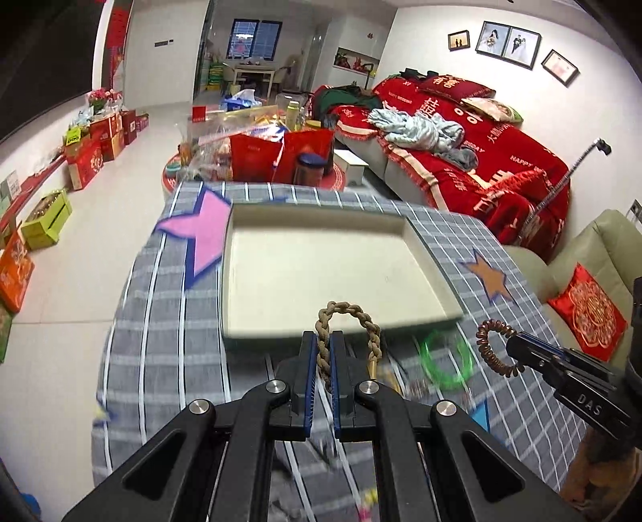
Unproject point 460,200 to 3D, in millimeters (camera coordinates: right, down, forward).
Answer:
(666, -361, 1037)

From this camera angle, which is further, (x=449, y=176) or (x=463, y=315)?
(x=449, y=176)

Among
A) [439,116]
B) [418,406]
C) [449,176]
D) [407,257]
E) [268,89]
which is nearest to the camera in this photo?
[418,406]

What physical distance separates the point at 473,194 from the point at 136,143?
9.659 feet

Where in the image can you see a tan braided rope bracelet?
[348, 321]

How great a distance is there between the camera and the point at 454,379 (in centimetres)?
24.9

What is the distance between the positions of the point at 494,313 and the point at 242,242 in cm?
42.2

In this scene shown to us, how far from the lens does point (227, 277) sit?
264 millimetres

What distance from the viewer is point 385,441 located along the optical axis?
5.5cm

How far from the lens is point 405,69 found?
2085mm

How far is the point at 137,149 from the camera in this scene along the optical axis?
5.442ft

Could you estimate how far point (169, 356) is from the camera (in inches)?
7.77

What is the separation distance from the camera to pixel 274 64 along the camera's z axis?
3955 millimetres

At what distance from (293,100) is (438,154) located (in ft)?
3.22

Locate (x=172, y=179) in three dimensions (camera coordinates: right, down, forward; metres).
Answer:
(-0.559, -0.354, 0.741)

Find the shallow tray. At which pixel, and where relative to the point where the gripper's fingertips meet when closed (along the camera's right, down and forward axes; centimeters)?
(241, 281), offset (-9.6, -2.7, 14.9)

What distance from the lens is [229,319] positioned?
9.57 inches

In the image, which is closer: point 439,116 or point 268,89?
point 439,116

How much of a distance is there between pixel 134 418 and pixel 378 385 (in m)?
0.22
